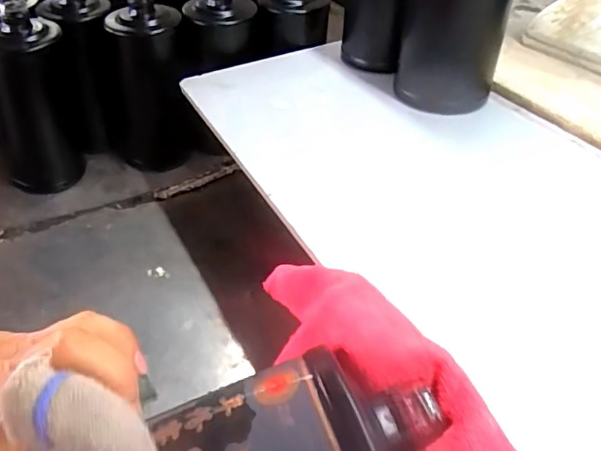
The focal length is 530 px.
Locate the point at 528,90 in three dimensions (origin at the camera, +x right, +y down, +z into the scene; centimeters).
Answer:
(19.4, -11.9, 47.2)

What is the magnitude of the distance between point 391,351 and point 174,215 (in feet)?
1.08

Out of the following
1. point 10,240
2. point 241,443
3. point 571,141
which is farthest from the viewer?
point 10,240

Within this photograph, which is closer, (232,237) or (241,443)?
(241,443)

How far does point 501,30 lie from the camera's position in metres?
0.42

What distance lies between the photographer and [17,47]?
43.2 centimetres

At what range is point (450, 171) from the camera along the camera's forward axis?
465mm

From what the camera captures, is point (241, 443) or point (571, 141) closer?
point (241, 443)

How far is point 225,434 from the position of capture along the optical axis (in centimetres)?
22.1

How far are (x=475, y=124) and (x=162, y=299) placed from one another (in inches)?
11.93

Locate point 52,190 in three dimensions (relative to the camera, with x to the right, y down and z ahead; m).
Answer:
(-0.266, -0.036, 0.536)

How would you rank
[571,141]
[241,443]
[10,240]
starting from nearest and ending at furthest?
[241,443] → [571,141] → [10,240]

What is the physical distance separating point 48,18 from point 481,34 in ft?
1.33

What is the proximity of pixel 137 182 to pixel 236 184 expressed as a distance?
10.9 cm

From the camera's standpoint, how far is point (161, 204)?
1.780ft

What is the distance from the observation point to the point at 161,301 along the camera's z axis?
448 mm

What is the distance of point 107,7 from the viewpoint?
0.51 metres

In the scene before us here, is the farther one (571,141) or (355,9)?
(355,9)

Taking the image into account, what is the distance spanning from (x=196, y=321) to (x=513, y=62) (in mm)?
373

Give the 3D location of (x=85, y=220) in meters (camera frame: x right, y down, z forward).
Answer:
(-0.218, -0.005, 0.515)

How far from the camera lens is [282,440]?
0.21m

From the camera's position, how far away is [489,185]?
45.2 cm

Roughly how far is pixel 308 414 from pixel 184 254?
0.30m
